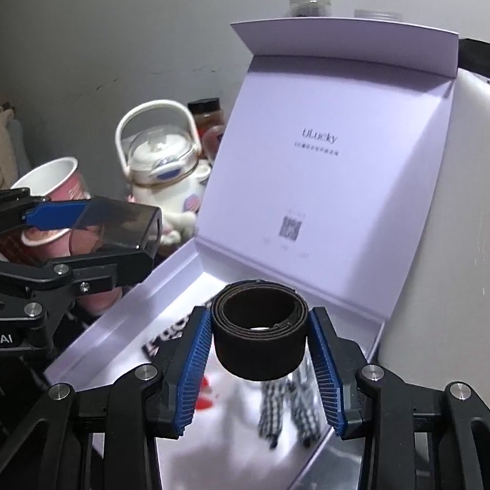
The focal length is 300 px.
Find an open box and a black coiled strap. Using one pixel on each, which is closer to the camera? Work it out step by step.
Open box: at (343, 175), depth ≈ 25.2 cm
Black coiled strap: at (259, 336), depth ≈ 10.4 cm
Comparison: 10.4 < 25.2
Answer: black coiled strap
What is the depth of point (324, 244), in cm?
25.9
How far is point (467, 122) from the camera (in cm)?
16.8
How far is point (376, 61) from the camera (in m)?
0.237
